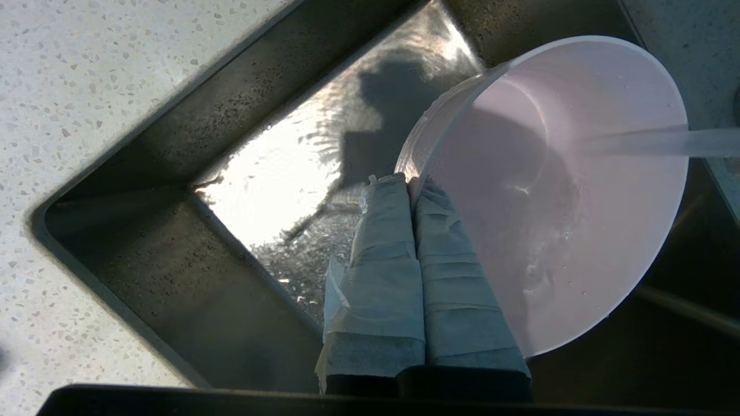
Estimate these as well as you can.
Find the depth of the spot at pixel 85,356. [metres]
0.241 metres.
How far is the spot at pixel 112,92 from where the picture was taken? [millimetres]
221 millimetres.
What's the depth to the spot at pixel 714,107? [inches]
10.9 inches.
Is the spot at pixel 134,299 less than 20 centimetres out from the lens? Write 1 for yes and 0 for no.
0
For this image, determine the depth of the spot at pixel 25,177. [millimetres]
222 millimetres.
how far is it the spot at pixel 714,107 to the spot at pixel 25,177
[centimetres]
47.4 centimetres.
